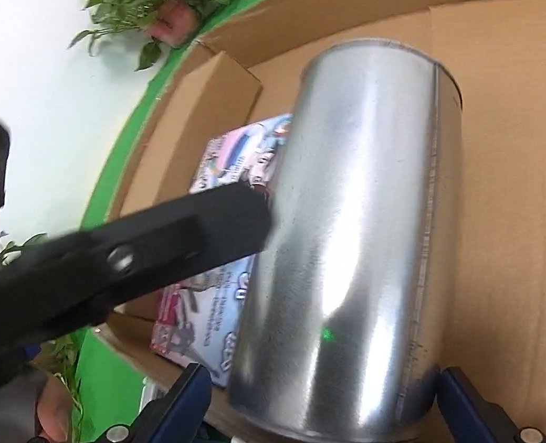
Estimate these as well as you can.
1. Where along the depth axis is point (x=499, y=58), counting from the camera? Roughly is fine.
I'd say 16 centimeters.
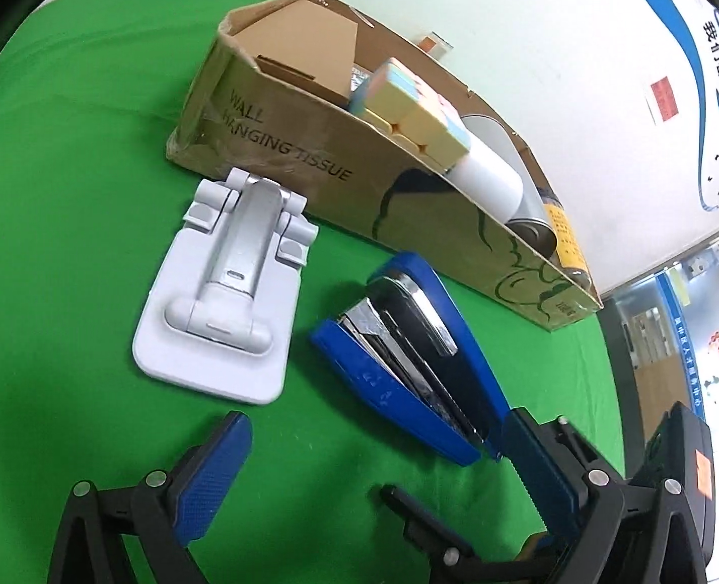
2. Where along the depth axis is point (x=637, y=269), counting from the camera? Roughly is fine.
I'd say 177 centimeters.
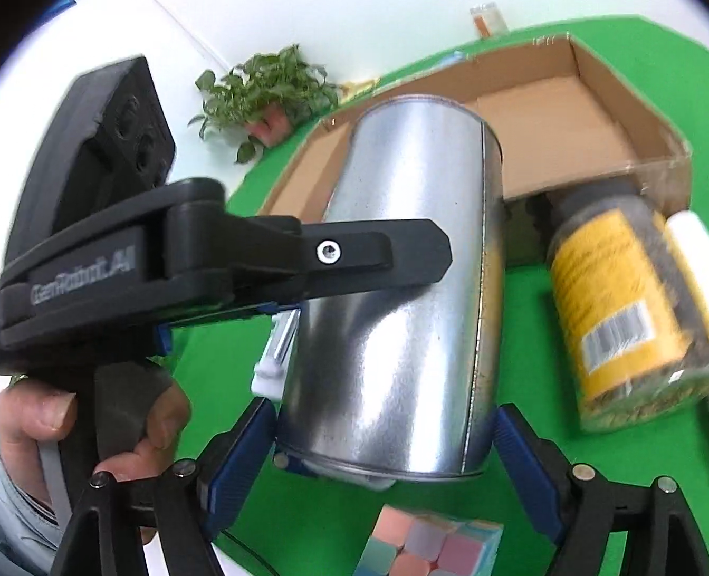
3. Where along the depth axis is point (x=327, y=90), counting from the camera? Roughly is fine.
I'd say 91 centimeters.
